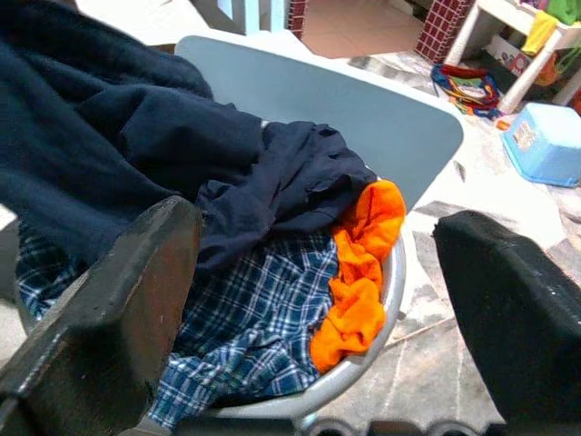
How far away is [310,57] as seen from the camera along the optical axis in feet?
1.471

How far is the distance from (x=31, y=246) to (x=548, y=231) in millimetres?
1434

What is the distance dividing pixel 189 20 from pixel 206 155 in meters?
0.813

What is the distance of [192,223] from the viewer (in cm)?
9.4

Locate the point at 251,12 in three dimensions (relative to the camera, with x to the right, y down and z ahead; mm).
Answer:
(-128, -674, 1198)

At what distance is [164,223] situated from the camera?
7.8 cm

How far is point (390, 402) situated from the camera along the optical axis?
828mm

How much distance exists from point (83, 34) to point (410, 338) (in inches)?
36.56

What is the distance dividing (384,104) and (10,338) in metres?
0.907

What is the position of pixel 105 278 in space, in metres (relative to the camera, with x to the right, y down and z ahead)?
(-0.031, 0.011, 0.062)

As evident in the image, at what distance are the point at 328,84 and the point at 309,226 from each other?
20.7 cm

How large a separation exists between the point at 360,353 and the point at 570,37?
1783 mm

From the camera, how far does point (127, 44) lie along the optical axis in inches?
9.95

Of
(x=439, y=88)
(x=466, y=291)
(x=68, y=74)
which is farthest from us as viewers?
(x=439, y=88)

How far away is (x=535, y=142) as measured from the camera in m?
1.353

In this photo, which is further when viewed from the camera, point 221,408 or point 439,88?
point 439,88

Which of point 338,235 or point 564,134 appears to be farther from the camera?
point 564,134

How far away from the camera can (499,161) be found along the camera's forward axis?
143.8cm

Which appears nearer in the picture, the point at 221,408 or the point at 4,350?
the point at 221,408

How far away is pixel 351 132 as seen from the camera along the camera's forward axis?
47.5cm

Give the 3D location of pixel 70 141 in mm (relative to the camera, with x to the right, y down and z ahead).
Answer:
(-135, -46, 222)

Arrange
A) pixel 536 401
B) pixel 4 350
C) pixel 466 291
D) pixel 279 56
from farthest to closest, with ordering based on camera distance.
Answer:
pixel 4 350
pixel 279 56
pixel 466 291
pixel 536 401

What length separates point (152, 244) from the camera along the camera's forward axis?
2.76 inches
